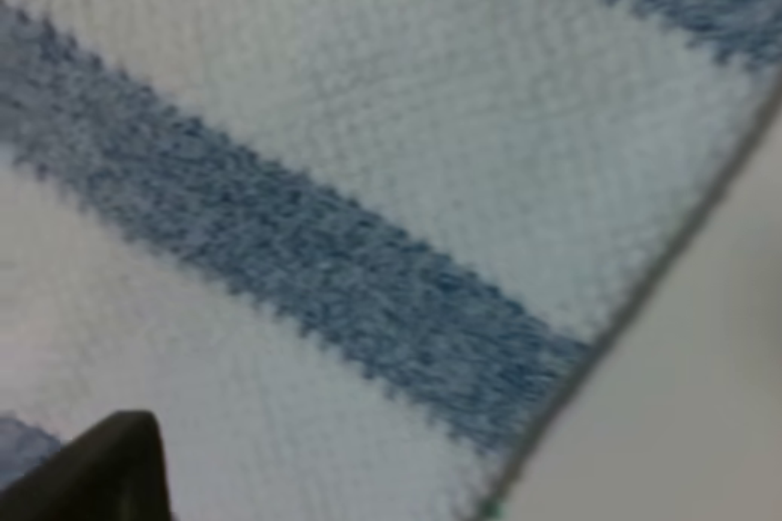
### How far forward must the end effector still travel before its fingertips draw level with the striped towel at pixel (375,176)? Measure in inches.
6.4

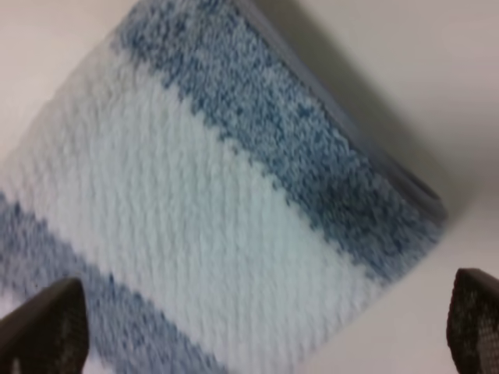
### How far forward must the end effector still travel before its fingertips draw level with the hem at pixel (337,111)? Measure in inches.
3.9

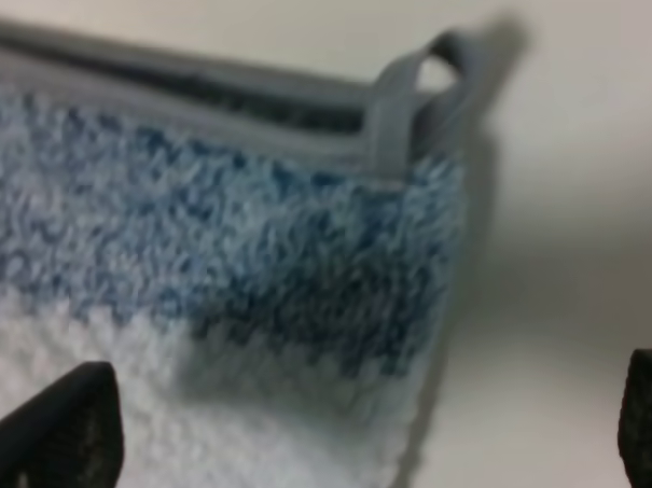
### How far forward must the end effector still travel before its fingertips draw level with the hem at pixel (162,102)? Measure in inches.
1.0

